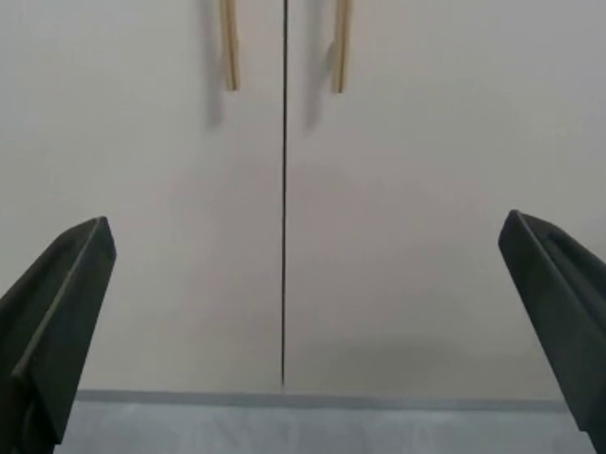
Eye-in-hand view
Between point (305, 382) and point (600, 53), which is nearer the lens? point (600, 53)
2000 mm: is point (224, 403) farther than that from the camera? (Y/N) N
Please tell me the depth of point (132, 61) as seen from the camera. 410 mm
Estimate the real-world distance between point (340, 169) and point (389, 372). 336 mm
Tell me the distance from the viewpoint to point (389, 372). 699 mm
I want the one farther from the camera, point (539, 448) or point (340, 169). point (539, 448)
